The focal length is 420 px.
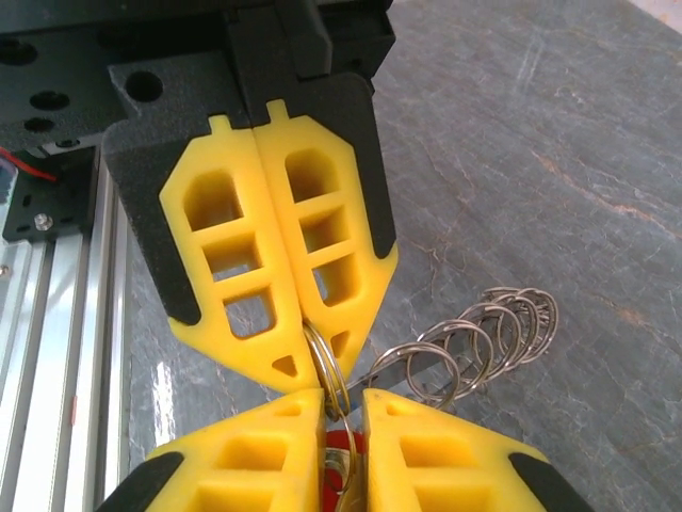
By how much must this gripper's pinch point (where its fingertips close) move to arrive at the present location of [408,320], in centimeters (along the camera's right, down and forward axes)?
(4.6, 1.5, 21.3)

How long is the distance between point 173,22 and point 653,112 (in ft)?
1.764

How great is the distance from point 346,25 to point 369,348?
22.3 cm

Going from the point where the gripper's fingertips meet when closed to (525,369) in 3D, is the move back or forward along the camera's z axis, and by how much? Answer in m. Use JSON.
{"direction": "forward", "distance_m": 0.189}

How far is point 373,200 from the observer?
94 millimetres

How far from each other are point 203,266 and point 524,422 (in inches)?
9.96

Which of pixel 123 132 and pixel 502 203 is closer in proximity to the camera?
pixel 123 132

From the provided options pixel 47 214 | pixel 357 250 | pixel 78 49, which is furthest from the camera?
pixel 47 214

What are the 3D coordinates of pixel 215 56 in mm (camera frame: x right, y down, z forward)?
(-25, -39, 81)

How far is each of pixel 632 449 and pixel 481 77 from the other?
0.410 meters

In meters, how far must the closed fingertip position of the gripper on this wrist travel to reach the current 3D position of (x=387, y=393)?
0.012

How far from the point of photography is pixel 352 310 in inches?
3.81

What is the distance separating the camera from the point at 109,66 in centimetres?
7.5

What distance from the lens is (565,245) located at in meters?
0.345

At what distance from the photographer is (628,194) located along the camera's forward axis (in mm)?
378

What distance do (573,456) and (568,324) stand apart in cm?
9.1

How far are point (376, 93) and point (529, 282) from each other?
279mm

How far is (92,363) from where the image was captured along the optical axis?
0.955 feet

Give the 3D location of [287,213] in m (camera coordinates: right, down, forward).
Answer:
(-0.012, -0.008, 0.087)

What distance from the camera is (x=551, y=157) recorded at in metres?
0.409

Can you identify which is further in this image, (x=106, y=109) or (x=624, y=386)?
(x=624, y=386)

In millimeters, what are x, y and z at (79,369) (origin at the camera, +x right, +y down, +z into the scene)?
(-186, 82, 289)

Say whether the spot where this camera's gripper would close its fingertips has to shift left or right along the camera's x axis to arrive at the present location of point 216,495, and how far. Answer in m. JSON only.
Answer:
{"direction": "left", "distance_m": 0.019}

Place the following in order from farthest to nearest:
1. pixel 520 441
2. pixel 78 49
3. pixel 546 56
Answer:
pixel 546 56, pixel 520 441, pixel 78 49

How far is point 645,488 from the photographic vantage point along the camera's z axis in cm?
24.0

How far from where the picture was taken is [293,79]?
8.3 cm
